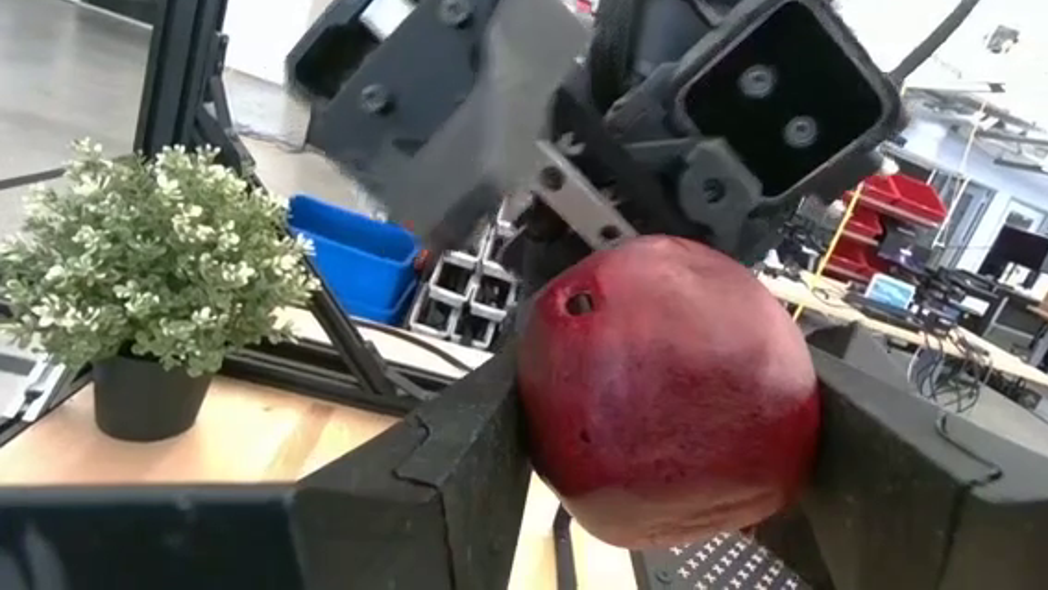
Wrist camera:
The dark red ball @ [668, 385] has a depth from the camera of 7.8 cm.
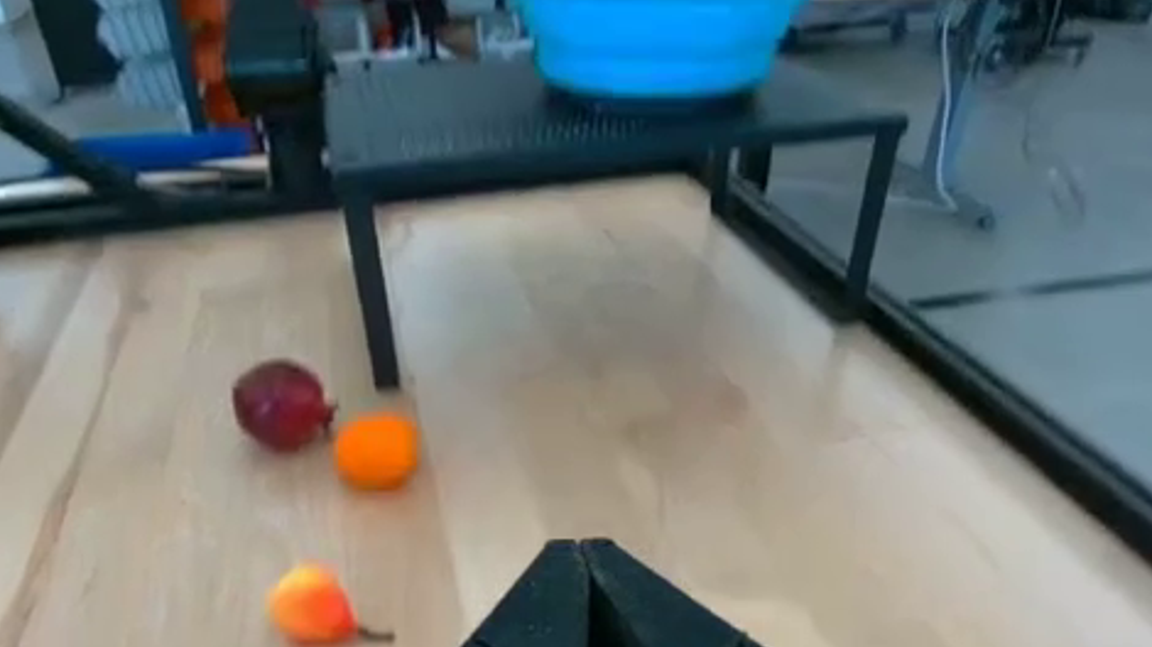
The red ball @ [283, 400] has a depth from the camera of 41.6 cm.
